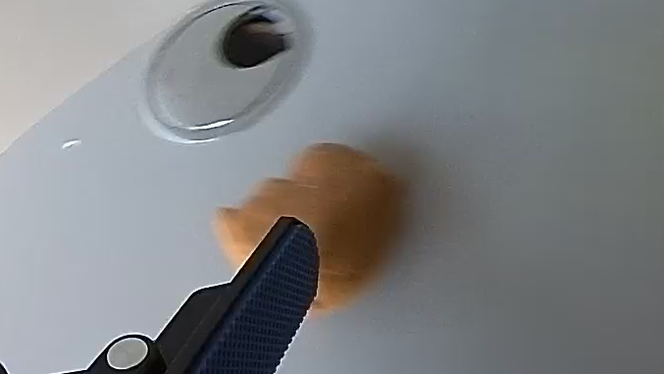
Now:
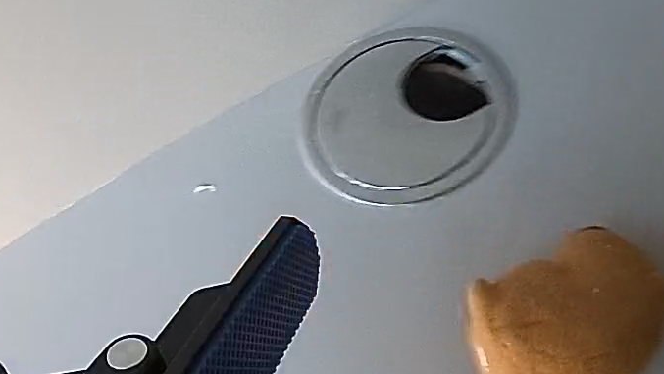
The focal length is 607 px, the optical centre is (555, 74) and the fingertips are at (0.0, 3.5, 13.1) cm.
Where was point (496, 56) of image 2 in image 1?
[302, 10]
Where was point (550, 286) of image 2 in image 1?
[281, 199]
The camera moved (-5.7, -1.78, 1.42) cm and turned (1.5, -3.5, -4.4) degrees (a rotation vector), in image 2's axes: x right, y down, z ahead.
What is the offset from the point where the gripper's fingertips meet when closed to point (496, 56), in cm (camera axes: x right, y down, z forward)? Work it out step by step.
Same point in image 1: (302, 10)
Lens distortion: too large to triangulate
Estimated depth ~ 19.1 cm
Right of the camera = (x - centre x) * depth / focal length = (496 - 555) * 19.1 / 607 = -1.9 cm
Down from the camera = (y - centre y) * depth / focal length = (56 - 74) * 19.1 / 607 = -0.6 cm
From the fingertips = (right, down, depth) - fingertips = (-1.9, -0.6, 19.1) - (0.0, 3.5, 13.1) = (-1.9, -4.1, 6.0) cm
Between the fingers? no
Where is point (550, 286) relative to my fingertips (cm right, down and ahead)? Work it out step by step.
Same point in image 1: (281, 199)
Lens distortion: too large to triangulate
Estimated depth ~ 11.7 cm
Right of the camera ~ -0.1 cm
Down from the camera ~ 4.3 cm
From the fingertips = (right, down, depth) - fingertips = (-0.1, 4.3, 11.7) - (0.0, 3.5, 13.1) = (-0.1, 0.8, -1.4) cm
Between the fingers? yes
